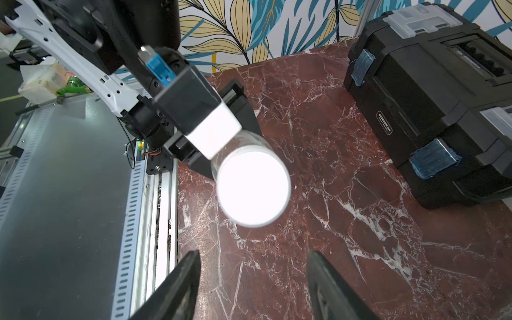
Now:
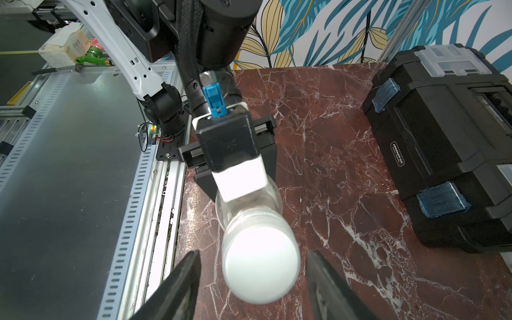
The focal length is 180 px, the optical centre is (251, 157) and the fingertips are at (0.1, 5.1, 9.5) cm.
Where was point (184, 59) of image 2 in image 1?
[126, 55]
